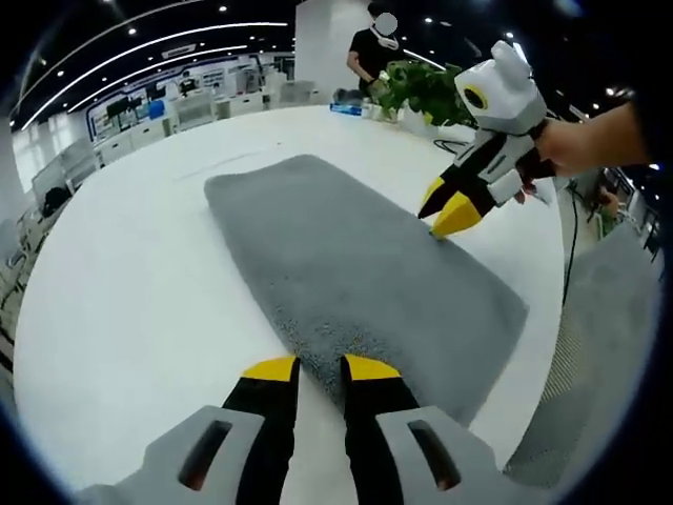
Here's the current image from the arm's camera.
Depth estimate for the point at (151,304), please. Report lengths in metres. 0.151
Distance from camera to the point at (410,158): does it exceed 0.7 metres? no
I want the one farther from the camera, the point at (252,345) or the point at (314,269). point at (314,269)
